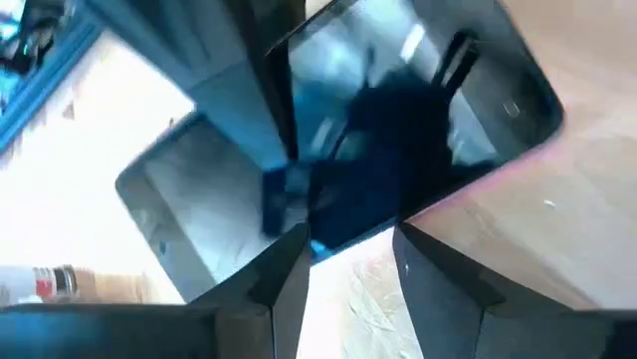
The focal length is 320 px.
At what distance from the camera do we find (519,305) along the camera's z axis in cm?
5.8

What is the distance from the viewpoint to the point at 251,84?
104 mm

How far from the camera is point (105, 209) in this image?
21.0cm

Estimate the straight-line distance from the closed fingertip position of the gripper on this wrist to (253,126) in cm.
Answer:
5.1

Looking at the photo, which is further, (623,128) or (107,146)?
(107,146)

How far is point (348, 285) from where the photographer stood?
0.115m

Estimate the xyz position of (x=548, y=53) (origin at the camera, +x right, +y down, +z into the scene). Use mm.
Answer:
(79, -44, 110)

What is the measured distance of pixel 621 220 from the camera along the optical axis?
0.085 m

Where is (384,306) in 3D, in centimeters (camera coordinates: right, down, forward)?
(2.1, 4.1, 10.6)

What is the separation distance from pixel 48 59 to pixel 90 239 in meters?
0.268

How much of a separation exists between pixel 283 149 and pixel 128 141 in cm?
17.1

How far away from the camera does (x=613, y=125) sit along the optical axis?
0.094 metres

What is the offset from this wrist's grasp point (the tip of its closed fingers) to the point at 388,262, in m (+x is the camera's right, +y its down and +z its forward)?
(0.013, 0.009, 0.001)

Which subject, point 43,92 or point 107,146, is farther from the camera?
point 43,92

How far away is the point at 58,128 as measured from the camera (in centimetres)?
30.3

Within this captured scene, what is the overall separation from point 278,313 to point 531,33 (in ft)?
0.420

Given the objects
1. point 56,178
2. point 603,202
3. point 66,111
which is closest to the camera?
point 603,202

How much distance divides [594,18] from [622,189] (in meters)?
0.061

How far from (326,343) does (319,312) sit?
1.0cm

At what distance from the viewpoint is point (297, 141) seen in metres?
0.110

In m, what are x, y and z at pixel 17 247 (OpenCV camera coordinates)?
(-0.240, 0.052, 0.252)

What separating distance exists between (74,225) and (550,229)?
0.273 meters

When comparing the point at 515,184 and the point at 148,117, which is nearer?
the point at 515,184

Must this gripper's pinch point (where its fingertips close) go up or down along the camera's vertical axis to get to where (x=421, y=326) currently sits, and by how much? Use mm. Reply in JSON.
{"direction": "down", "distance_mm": 19}

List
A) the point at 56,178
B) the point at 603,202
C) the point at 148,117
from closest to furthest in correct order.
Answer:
the point at 603,202 → the point at 148,117 → the point at 56,178

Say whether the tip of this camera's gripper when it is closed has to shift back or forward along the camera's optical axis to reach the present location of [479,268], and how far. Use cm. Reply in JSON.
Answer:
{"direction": "back", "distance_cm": 3.7}

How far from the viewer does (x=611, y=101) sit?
0.096 meters
